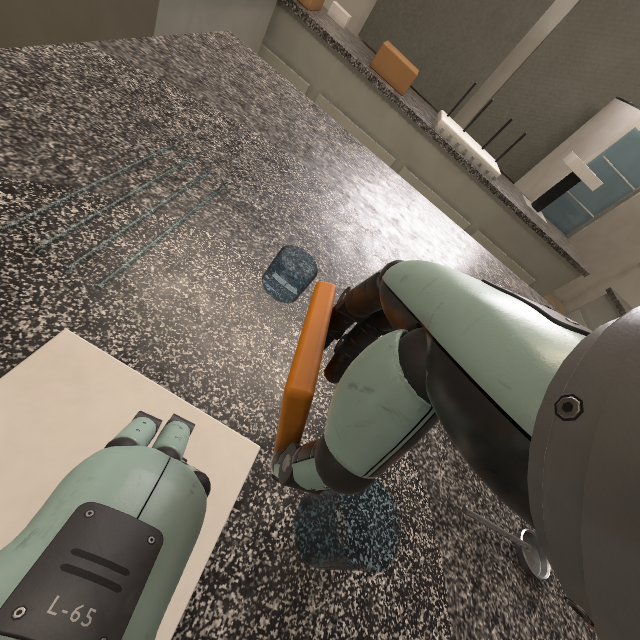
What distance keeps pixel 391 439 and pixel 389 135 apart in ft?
10.628

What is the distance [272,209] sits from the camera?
0.895 metres

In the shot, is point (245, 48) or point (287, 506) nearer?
point (287, 506)

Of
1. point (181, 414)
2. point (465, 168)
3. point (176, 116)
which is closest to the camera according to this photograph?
point (181, 414)

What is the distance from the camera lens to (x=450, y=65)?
3557mm

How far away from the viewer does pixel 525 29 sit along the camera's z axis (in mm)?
3231

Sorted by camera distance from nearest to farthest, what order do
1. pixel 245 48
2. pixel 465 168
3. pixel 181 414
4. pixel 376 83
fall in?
pixel 181 414 < pixel 245 48 < pixel 376 83 < pixel 465 168

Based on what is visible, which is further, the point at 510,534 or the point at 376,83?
the point at 376,83

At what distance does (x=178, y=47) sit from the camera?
1.087 metres

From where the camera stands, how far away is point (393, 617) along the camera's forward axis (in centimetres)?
50.6

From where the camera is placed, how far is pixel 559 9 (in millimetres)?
3237

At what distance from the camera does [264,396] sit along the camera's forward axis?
1.920 ft

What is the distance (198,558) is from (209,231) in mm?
598

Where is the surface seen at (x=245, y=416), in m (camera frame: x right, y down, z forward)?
(-0.126, 0.163, 0.547)

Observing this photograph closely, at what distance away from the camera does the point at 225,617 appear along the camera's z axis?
0.400m

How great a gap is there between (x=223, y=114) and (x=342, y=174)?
469 millimetres

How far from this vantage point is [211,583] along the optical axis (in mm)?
409

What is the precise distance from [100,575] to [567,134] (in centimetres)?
510.4

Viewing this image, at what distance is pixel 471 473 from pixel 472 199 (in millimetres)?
2866

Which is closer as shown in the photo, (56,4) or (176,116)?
(176,116)

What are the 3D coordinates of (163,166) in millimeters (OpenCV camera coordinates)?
(-364, -357, 753)

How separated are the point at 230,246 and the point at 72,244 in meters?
0.289

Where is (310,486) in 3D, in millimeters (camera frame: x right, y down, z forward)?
(-4, 63, 123)
